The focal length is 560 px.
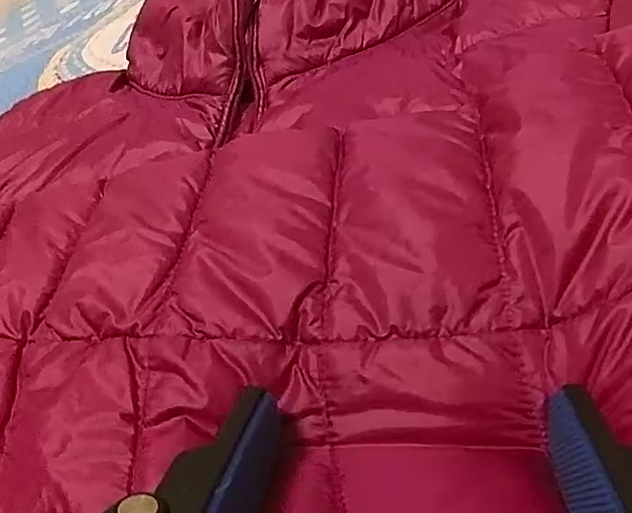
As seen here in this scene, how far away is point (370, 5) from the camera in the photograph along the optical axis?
0.22 metres

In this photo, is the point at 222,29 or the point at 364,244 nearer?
the point at 364,244

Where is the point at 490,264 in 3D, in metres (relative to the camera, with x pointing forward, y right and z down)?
(0.125, 0.040, 0.002)

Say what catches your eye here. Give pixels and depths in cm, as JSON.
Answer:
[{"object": "jacket", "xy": [405, 245], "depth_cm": 13.4}]

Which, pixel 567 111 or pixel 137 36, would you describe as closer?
pixel 567 111

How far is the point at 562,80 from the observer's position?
158 millimetres

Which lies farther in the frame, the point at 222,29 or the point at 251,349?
the point at 222,29

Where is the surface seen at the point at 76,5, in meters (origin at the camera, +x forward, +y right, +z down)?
(0.598, -0.307, -0.301)

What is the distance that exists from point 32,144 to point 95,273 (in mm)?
117

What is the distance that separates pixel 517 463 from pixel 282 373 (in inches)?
2.18

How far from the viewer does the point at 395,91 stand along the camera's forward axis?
187 millimetres

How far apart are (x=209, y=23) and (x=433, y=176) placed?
0.499ft

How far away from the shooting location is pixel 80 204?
0.20 m

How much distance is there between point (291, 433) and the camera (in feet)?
0.38

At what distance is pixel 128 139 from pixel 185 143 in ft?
0.10

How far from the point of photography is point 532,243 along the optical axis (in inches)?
4.87

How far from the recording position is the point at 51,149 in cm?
23.2

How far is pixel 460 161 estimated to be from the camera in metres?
0.15
